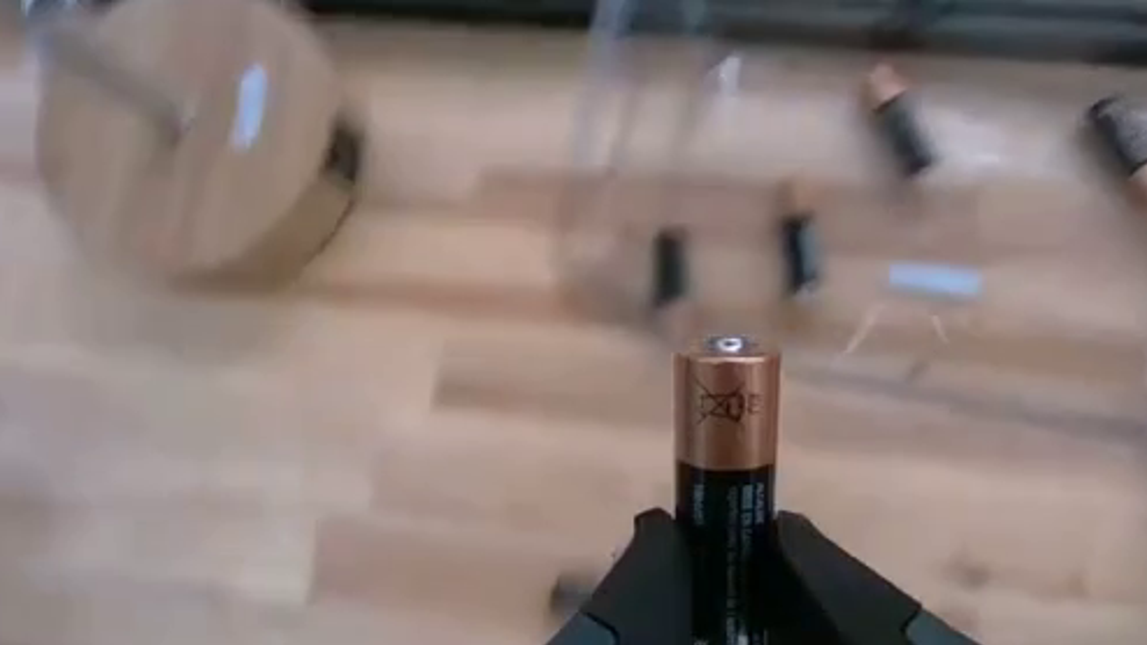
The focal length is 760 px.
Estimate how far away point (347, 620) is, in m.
0.337
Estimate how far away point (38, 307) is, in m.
0.369
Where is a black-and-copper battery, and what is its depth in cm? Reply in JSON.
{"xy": [727, 370], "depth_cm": 9.2}
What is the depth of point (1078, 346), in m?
0.324
